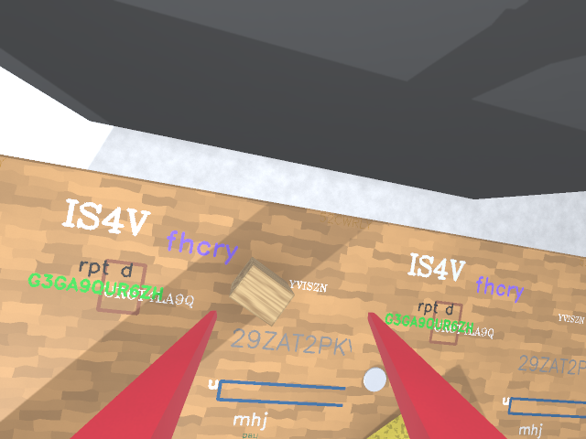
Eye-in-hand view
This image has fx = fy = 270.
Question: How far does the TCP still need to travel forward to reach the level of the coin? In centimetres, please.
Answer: ~9.1 cm.

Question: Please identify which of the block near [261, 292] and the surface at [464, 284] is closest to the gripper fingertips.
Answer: The block near [261, 292].

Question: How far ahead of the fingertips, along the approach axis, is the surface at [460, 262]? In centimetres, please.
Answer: ~14.2 cm.

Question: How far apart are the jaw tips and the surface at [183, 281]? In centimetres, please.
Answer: ~13.8 cm.

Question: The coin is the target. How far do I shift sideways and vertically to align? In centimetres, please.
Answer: Right 8.1 cm, then down 14.2 cm.

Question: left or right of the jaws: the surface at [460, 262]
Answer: Right.

